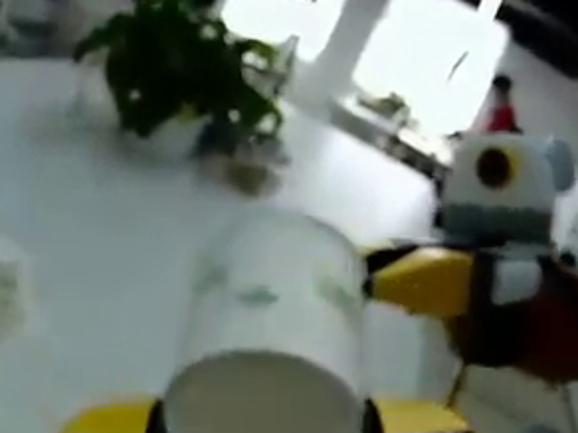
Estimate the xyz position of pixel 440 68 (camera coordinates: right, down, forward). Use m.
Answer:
(1.863, -1.791, 4.681)

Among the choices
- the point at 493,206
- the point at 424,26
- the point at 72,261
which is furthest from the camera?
the point at 424,26

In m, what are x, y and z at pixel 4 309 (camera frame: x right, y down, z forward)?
(-0.232, 0.077, 0.284)

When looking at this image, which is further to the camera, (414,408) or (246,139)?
(246,139)

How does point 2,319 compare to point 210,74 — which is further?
point 210,74

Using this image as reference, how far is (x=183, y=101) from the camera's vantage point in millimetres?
668

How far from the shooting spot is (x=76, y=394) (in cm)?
28.6

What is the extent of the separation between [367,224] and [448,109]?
14.346ft

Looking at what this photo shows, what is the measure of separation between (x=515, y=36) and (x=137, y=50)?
16.972 feet

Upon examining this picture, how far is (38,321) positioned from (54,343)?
29 millimetres

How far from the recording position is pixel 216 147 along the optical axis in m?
0.81

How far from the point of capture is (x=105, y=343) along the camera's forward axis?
349 mm

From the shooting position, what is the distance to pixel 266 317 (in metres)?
0.11

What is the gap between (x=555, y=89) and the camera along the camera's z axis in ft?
14.10

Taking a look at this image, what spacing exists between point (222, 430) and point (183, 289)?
38.6 cm

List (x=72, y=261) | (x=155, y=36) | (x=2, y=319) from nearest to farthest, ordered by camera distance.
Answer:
(x=2, y=319), (x=72, y=261), (x=155, y=36)

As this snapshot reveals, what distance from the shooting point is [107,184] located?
1.950 ft

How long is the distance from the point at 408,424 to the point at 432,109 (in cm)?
518.5

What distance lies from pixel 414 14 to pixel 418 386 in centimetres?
514.2

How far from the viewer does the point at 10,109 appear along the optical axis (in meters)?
0.67

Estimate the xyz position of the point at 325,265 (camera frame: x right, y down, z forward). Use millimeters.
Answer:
(12, 16, 139)

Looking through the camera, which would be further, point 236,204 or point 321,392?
point 236,204

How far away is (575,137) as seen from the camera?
14.190 feet
